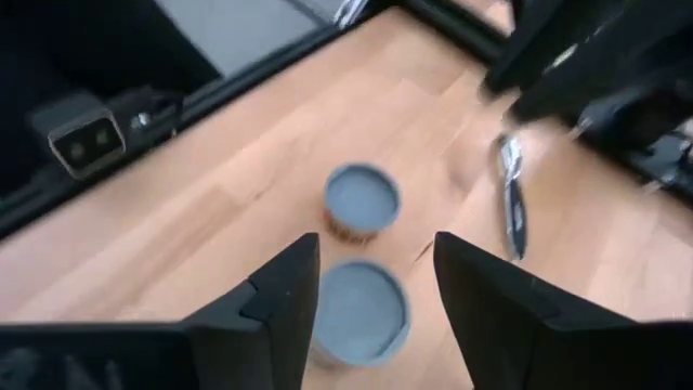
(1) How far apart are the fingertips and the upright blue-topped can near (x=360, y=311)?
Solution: 12.4 centimetres
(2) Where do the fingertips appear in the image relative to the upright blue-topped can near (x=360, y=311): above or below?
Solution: above
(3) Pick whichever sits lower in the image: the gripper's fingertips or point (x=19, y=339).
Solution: point (x=19, y=339)
